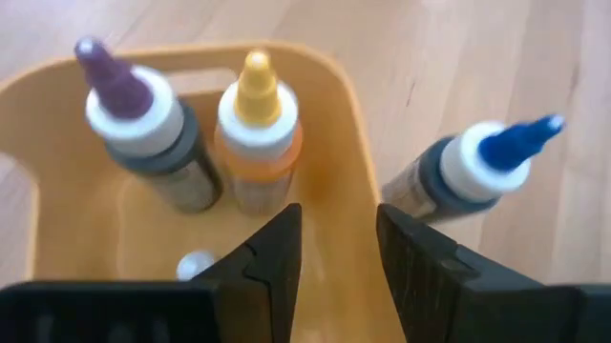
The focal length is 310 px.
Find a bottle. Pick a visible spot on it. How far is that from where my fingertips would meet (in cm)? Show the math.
Where the fingertips would meet: at (334, 223), depth ≈ 10.9 cm
Bottle: at (472, 168), depth ≈ 11.2 cm
Ahead = object depth - fingertip depth = 11.2 - 10.9 = 0.3 cm
Right of the fingertips ≈ 5.0 cm
Down from the fingertips ≈ -1.9 cm
Distance = √(ahead² + right² + down²) = √(0.3² + 5.0² + (-1.9)²) = 5.4 cm
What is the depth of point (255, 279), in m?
0.061
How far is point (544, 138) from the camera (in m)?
0.094
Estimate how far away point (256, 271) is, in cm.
6.4
